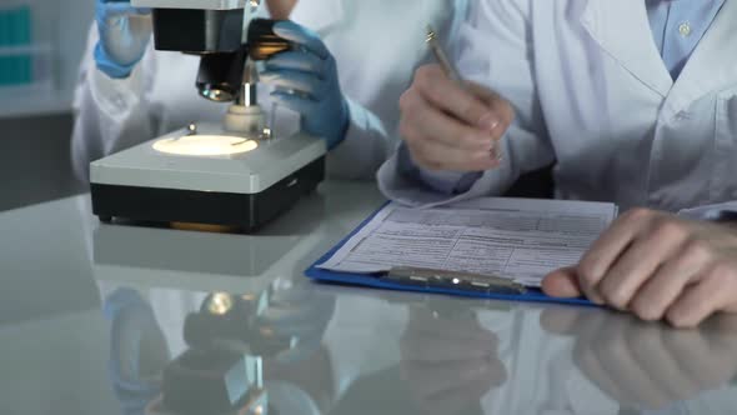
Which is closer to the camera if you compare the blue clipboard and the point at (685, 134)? the blue clipboard
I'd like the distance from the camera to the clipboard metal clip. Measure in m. 0.998 metres
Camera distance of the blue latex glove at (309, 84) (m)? 1.317 metres
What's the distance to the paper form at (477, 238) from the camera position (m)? 1.110 metres
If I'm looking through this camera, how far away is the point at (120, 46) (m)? 1.366 metres
